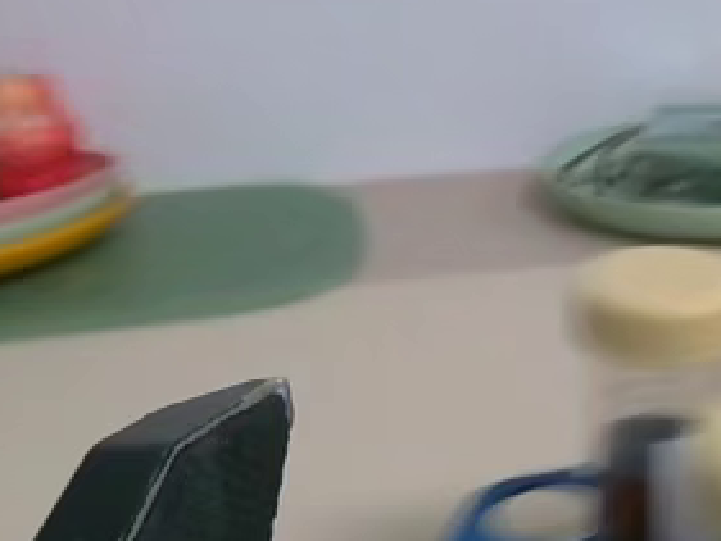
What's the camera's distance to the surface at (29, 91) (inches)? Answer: 23.8
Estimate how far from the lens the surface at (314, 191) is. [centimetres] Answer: 64.3
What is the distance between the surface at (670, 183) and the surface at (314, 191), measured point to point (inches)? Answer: 8.7
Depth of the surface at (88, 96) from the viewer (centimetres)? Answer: 63.7
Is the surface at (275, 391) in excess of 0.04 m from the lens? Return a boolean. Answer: True
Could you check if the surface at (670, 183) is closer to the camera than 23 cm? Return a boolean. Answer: False
